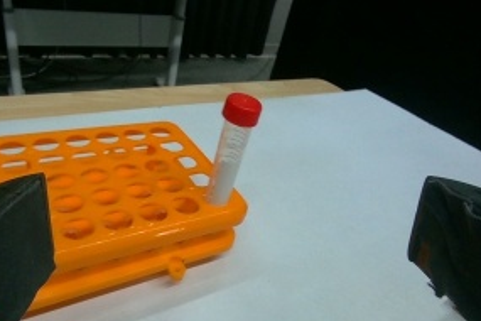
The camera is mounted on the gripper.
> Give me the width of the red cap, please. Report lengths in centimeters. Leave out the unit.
2.0
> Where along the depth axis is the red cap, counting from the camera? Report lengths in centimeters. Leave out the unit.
19.8
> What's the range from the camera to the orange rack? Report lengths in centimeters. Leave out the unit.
21.1
